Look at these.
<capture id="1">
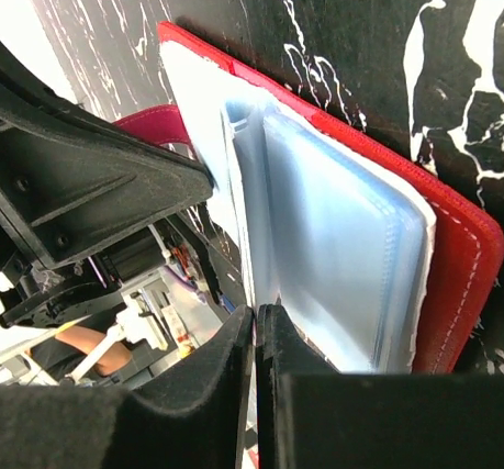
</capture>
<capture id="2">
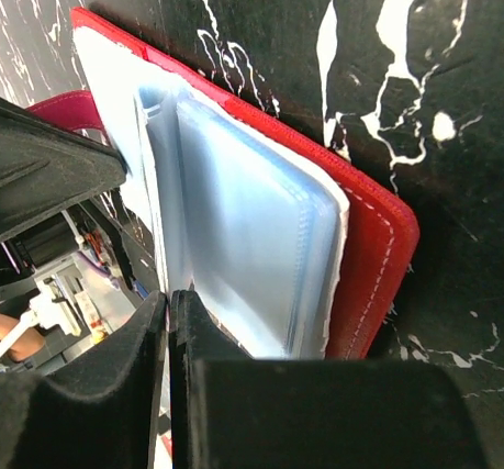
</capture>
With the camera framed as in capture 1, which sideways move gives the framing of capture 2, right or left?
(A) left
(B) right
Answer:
B
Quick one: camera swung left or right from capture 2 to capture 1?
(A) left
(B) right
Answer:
A
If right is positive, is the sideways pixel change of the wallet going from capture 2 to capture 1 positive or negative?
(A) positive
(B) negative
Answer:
A
